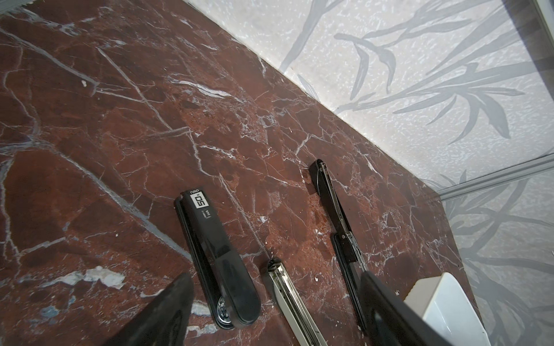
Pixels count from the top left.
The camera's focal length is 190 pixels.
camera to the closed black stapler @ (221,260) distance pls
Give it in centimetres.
About 19.6 cm from the camera.

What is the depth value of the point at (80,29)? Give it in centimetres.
That's 26.4 cm.

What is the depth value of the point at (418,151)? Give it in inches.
Roughly 26.7 in from the viewpoint.

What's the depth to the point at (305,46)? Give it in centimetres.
The depth is 47.9 cm.

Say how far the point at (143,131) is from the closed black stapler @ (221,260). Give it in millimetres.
About 187 mm apart.

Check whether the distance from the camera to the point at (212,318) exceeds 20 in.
no

